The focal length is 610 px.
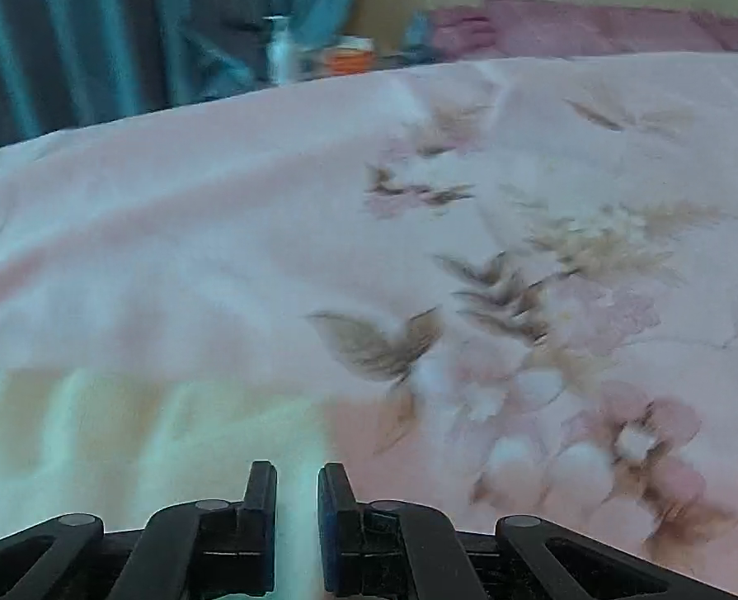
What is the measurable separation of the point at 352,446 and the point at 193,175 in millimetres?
189

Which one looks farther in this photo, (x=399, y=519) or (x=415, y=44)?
(x=415, y=44)

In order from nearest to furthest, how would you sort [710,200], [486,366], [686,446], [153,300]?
[686,446] < [486,366] < [153,300] < [710,200]

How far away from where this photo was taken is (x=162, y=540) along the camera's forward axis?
0.080 m

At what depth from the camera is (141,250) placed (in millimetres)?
275

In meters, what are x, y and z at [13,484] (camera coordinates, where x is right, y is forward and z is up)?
(-0.118, 0.175, -0.062)

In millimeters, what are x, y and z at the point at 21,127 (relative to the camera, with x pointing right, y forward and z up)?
(-852, 1315, 443)

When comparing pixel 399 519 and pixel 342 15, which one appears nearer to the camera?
pixel 399 519

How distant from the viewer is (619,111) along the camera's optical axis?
0.367 metres

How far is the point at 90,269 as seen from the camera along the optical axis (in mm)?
266

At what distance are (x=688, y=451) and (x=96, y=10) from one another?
1.443m

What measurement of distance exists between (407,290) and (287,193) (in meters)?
0.092

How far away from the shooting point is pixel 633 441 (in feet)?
0.635

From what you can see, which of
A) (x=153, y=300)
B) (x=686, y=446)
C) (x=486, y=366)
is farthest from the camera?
(x=153, y=300)

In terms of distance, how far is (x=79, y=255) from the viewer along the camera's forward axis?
273 mm

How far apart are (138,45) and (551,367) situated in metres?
1.335

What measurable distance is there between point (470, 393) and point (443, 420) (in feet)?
0.049

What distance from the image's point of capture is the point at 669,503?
17.5cm

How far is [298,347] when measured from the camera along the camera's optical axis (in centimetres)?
23.0

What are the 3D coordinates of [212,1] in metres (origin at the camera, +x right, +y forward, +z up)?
(-0.338, 1.253, 0.685)

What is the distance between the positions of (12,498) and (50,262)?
0.445 feet

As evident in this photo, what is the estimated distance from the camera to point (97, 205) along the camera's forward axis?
301mm

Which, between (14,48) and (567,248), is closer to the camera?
(567,248)
